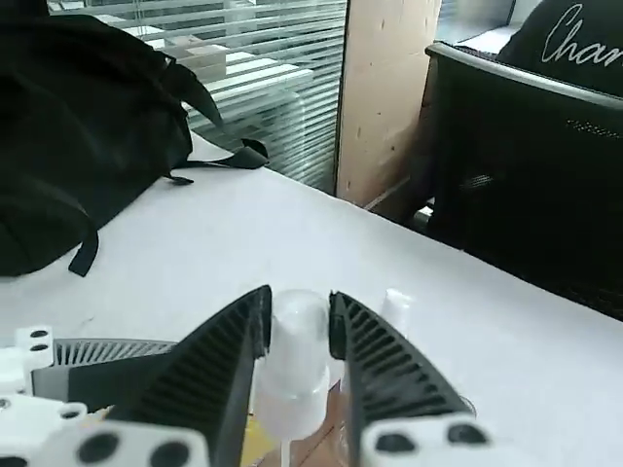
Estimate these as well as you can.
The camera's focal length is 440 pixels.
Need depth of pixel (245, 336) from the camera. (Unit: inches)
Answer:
4.3
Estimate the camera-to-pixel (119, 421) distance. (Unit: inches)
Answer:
3.1
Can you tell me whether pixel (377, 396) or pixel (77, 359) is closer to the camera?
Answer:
pixel (377, 396)
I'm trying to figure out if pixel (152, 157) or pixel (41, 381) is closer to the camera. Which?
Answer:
pixel (41, 381)
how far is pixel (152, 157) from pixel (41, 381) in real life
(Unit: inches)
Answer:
19.7
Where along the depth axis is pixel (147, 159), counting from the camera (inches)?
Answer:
24.1
